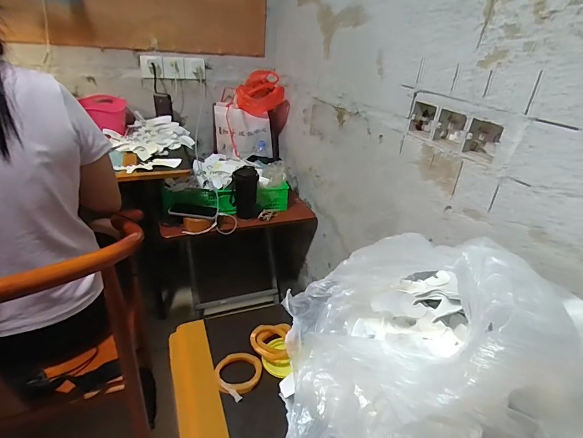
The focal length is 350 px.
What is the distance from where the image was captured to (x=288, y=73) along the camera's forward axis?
5.042ft

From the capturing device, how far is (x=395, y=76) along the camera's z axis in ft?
2.95

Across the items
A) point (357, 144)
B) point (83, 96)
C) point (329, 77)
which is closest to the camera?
point (357, 144)

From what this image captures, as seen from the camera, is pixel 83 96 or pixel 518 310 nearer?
pixel 518 310

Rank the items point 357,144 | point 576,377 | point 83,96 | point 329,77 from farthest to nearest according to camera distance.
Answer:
point 83,96
point 329,77
point 357,144
point 576,377

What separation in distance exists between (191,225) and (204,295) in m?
0.60

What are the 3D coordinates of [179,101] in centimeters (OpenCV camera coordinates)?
(-50.0, -52.5, 157.1)

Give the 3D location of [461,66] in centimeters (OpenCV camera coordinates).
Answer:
(34.7, -31.0, 71.4)

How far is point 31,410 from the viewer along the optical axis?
722mm

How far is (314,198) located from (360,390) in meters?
1.10

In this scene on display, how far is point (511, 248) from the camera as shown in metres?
0.65

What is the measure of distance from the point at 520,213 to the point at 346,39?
0.75 m

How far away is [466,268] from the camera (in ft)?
1.24

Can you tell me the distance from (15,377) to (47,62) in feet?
3.88

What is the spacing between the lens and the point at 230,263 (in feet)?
5.62

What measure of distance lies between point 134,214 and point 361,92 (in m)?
0.77

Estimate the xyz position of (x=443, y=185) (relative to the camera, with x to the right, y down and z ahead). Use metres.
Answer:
(0.343, -0.076, 0.795)

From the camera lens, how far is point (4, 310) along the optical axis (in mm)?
689

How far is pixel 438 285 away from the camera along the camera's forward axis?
55.7 centimetres

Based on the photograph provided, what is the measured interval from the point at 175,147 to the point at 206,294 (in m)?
0.72

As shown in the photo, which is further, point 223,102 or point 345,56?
point 223,102

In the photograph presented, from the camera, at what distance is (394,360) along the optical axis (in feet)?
1.30
